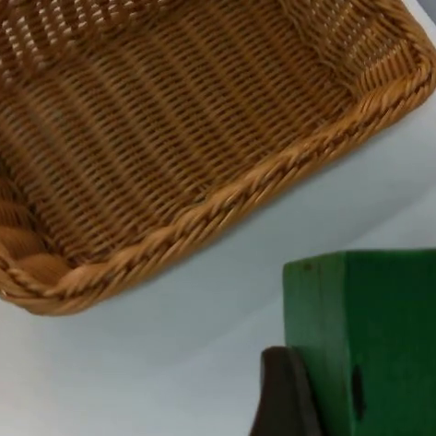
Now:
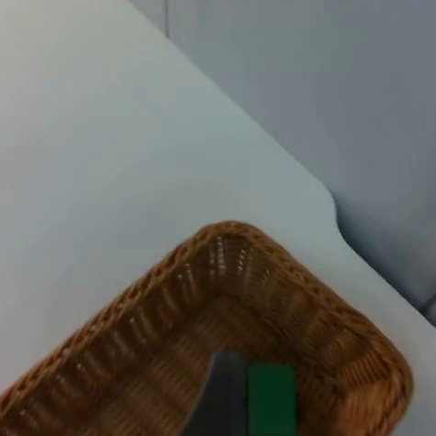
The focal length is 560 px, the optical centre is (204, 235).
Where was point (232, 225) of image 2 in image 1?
out of view
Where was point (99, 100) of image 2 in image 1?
out of view
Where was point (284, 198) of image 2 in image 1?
out of view
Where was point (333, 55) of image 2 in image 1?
out of view
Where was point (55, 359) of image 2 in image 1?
out of view
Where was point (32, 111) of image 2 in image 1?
out of view
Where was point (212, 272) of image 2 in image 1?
out of view
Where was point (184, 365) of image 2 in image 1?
[190, 40]
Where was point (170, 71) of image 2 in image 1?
out of view
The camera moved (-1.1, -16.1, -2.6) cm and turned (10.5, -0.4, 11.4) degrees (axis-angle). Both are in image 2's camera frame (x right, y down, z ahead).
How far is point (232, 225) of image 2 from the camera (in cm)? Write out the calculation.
Same point in image 1: out of view, so can't triangulate
Depth: about 44.1 cm
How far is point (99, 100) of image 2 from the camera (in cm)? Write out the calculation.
Same point in image 1: out of view, so can't triangulate
Depth: about 58.7 cm
